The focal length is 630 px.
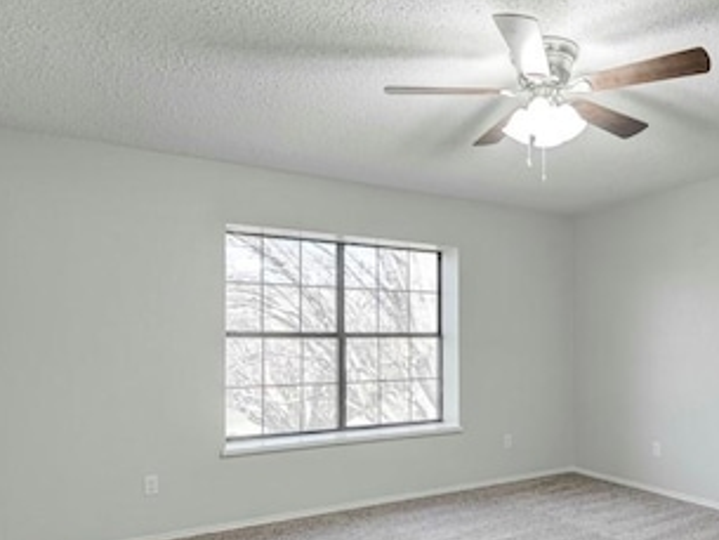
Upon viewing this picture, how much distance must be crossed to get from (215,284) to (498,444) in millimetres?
2526

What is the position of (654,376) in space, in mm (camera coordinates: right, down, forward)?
(2299, 817, 4532)

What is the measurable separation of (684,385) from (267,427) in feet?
9.99

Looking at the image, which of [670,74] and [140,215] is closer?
[670,74]

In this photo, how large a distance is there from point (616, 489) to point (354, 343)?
7.72 ft

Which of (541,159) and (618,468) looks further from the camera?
(618,468)

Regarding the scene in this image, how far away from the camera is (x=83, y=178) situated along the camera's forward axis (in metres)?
4.01

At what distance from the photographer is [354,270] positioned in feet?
16.2

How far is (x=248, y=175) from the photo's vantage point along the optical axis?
173 inches

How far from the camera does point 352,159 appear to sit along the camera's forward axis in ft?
13.5

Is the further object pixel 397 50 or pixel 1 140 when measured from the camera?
pixel 1 140

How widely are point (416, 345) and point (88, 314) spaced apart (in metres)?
2.30

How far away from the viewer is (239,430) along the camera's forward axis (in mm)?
4440

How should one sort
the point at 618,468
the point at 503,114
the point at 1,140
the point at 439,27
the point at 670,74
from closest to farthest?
the point at 670,74
the point at 439,27
the point at 503,114
the point at 1,140
the point at 618,468

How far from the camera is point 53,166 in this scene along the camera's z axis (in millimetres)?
3950

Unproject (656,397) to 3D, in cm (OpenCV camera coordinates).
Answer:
(231, 98, 449)

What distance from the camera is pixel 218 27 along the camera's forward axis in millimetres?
2580

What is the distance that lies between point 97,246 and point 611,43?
9.82ft

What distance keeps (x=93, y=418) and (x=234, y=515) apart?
1023 mm

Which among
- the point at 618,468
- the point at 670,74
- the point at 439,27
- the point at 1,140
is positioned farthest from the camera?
the point at 618,468

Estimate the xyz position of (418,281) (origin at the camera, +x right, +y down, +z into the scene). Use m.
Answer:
(0.51, 0.11, 5.15)

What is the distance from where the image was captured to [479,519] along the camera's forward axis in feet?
12.9

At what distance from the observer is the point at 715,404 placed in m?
4.01
